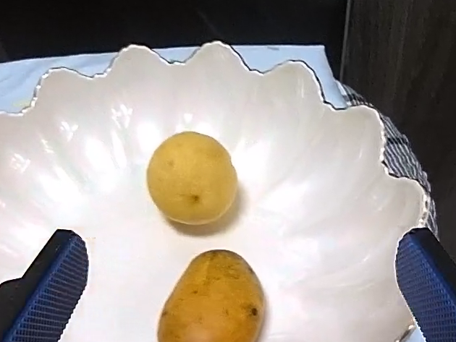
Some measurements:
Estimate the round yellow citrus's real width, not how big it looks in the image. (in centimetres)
5.3 cm
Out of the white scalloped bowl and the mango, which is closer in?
the mango
